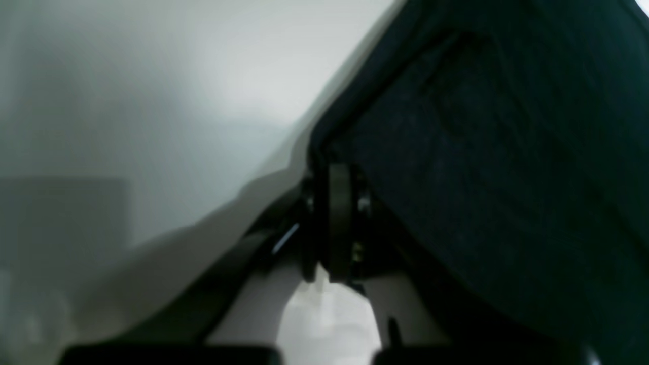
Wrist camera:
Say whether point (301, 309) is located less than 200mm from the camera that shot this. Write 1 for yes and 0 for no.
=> 1
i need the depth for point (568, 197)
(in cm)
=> About 15.7cm.
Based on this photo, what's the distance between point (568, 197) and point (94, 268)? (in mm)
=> About 235mm.
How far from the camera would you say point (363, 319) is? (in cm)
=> About 12.1cm.
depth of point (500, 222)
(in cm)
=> About 14.7cm.
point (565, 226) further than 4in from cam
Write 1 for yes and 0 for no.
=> 1
